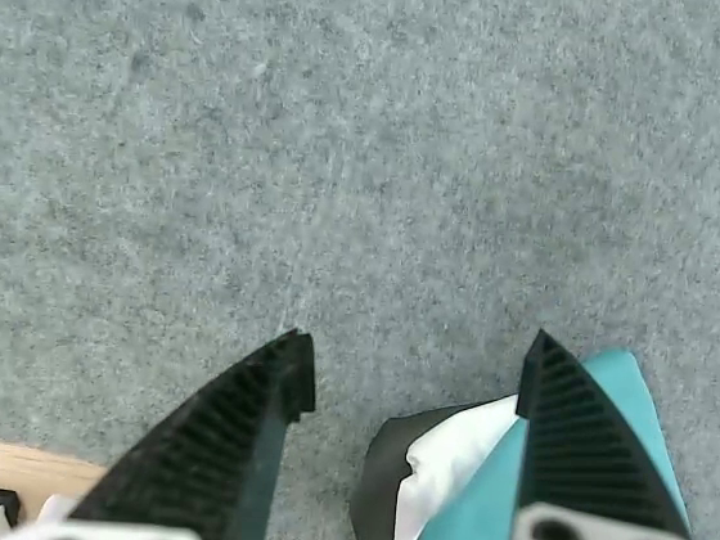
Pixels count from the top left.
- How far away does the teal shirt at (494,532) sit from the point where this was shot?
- About 26.5 cm
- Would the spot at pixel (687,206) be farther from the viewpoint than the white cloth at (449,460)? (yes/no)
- Yes
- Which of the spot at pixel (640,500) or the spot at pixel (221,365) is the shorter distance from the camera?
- The spot at pixel (640,500)
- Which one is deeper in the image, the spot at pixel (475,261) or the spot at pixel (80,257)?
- The spot at pixel (475,261)
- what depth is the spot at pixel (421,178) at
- About 29.7 cm
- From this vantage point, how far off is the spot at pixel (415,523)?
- About 27.8 cm
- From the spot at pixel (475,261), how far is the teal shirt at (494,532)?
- About 13.0 cm
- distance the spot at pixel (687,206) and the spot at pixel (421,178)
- About 16.4 cm
